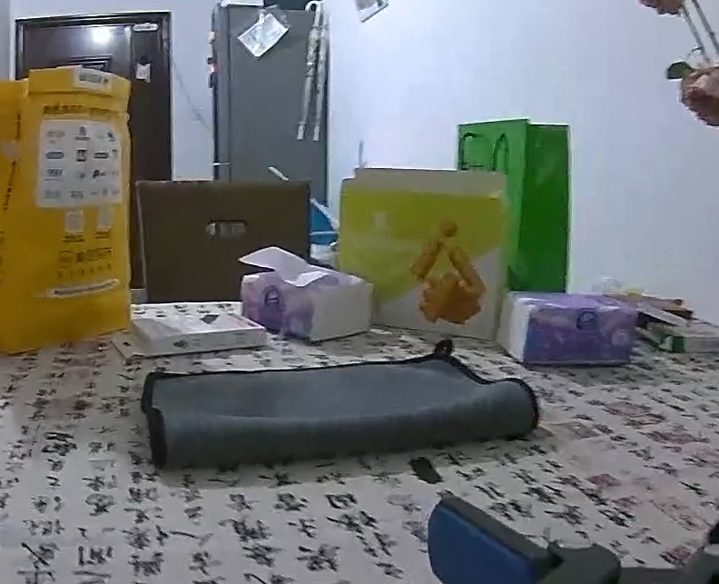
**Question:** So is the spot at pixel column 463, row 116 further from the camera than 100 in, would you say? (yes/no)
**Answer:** No.

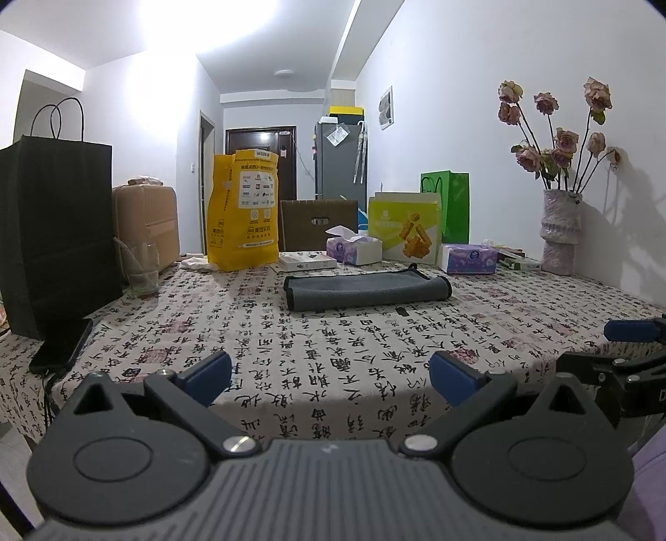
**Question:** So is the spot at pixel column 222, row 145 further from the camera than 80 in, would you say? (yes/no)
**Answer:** Yes.

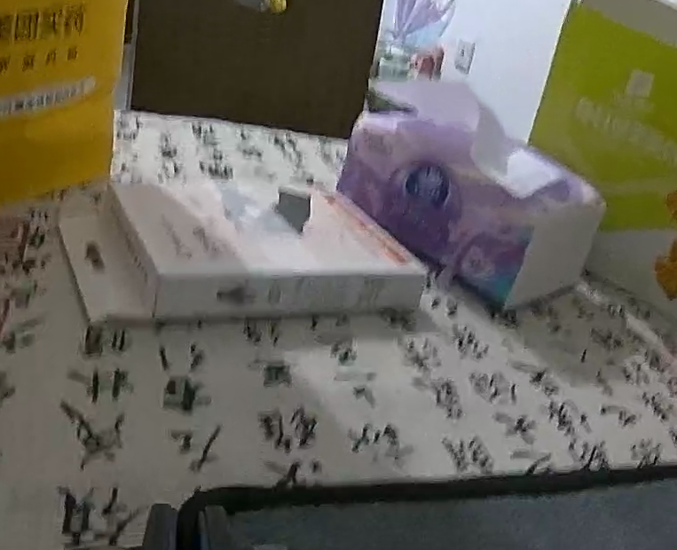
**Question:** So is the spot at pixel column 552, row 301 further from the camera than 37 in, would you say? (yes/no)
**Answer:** No.

